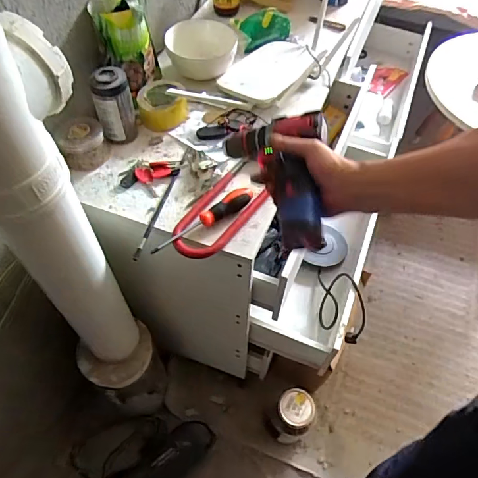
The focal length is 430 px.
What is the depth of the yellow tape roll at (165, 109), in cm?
86.1
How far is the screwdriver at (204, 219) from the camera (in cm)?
70.7
